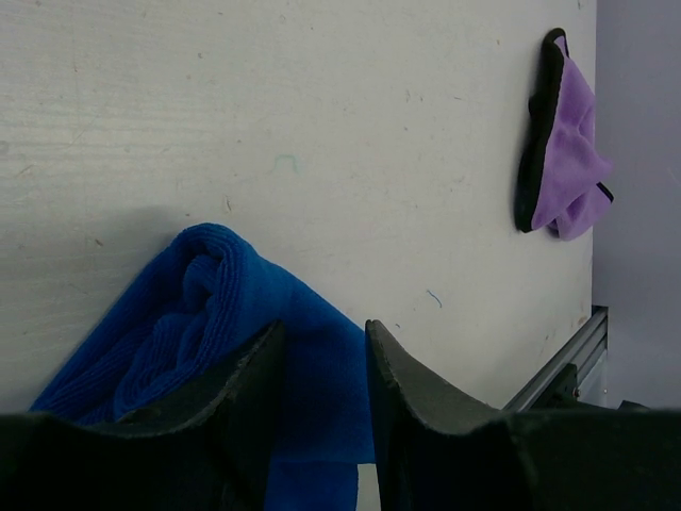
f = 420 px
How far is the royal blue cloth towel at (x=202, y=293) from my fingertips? about 44 millimeters
